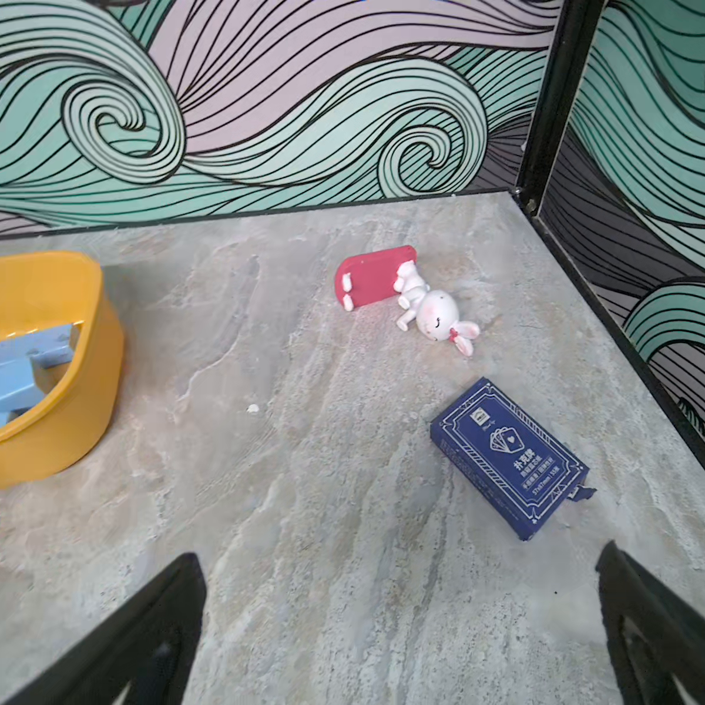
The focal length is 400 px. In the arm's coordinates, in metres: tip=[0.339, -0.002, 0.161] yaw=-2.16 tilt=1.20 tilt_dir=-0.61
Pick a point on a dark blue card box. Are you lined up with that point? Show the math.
Dark blue card box: at (510, 455)
Where the gripper would land, going straight down: (378, 661)
Offset right in the image ≈ 0.088 m
Offset up in the image ≈ 0.107 m
Image right, in the arm's axes = (cos(yaw), sin(yaw)) = (cos(-2.16), sin(-2.16)) = (-0.556, -0.831)
Image up, in the arm's axes = (-sin(yaw), cos(yaw)) = (0.831, -0.556)
Move = offset right × image right + offset up × image up = 0.088 × (-0.556, -0.831) + 0.107 × (0.831, -0.556) = (0.040, -0.133) m
New position = tip + move = (0.339, -0.002) + (0.040, -0.133) = (0.379, -0.135) m
Length of the move = √(0.040² + (-0.133)²) = 0.139 m
Lined up (within 0.02 m)? 0.139 ≥ 0.02, so no
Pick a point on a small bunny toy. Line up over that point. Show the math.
Small bunny toy: at (435, 313)
Where the gripper would land, going straight down: (378, 661)
Offset right in the image ≈ 0.041 m
Offset up in the image ≈ 0.222 m
Image right, in the arm's axes = (cos(yaw), sin(yaw)) = (cos(-2.16), sin(-2.16)) = (-0.556, -0.831)
Image up, in the arm's axes = (-sin(yaw), cos(yaw)) = (0.831, -0.556)
Move = offset right × image right + offset up × image up = 0.041 × (-0.556, -0.831) + 0.222 × (0.831, -0.556) = (0.162, -0.158) m
New position = tip + move = (0.339, -0.002) + (0.162, -0.158) = (0.501, -0.160) m
Length of the move = √(0.162² + (-0.158)²) = 0.226 m
Already lined up (within 0.02 m)? 0.226 ≥ 0.02, so no
